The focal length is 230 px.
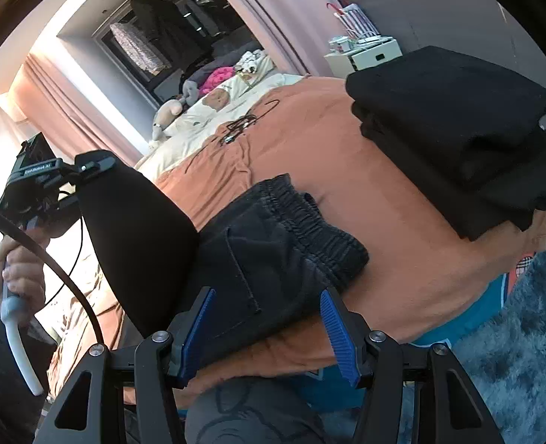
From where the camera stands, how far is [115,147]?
1.390 meters

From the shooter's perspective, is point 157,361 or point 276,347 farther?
point 276,347

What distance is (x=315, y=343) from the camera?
19.0 centimetres

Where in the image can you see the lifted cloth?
[133, 235]

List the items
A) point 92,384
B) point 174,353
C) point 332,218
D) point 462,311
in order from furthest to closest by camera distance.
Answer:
1. point 332,218
2. point 462,311
3. point 174,353
4. point 92,384

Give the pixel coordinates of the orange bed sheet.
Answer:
[383, 213]

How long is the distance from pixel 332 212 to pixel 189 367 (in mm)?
257

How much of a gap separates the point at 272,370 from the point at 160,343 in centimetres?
16.5

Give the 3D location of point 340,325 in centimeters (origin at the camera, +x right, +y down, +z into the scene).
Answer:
(2.6, 3.9, 8.2)

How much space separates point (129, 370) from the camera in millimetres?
57

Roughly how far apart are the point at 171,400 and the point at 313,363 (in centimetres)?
16.7

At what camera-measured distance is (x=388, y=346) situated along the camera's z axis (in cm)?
6.5

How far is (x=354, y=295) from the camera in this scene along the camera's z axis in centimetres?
20.6

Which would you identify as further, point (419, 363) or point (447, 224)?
point (447, 224)

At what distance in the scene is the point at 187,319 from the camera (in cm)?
8.8

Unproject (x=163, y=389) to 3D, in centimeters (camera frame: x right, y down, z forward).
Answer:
(-3.2, 4.8, 5.0)

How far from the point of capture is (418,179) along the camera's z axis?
0.746ft

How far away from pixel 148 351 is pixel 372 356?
0.251 feet

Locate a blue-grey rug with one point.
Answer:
(514,355)

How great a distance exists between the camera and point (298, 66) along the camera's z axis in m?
1.378
